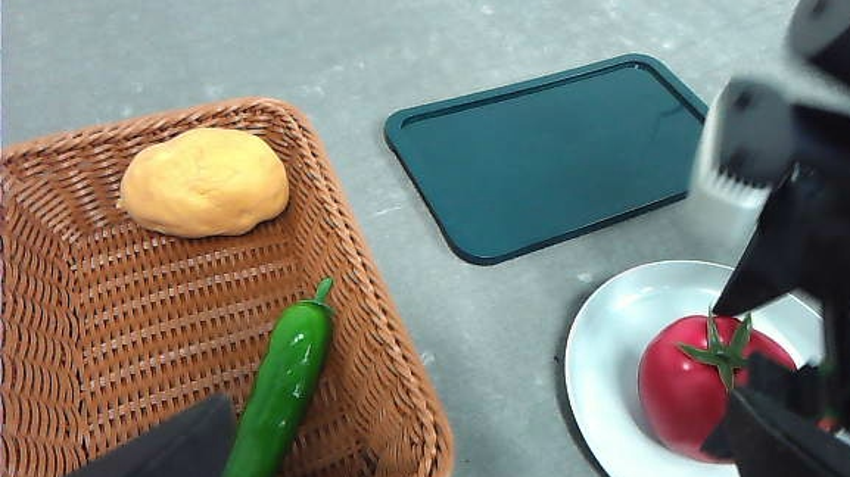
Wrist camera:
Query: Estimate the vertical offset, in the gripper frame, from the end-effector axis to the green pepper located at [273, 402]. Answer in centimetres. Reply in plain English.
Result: Move 12.0 cm down.
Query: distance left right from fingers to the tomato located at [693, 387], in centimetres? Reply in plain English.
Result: 10.7 cm to the right.
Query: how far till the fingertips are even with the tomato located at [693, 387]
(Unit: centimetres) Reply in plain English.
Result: Something like 19.4 cm.
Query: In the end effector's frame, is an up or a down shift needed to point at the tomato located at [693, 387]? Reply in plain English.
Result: In the tool frame, the vertical direction toward the tomato located at [693, 387] is down.
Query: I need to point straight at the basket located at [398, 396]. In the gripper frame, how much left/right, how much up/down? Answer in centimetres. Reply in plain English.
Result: Shift 4.2 cm to the left and 11.3 cm down.
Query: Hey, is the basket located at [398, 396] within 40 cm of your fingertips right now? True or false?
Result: True
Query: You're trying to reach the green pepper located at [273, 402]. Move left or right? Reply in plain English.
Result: Left.
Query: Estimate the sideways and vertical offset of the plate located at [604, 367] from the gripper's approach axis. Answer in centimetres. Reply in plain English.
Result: The in-plane displacement from the gripper axis to the plate located at [604, 367] amounts to 7.4 cm to the right and 14.1 cm down.
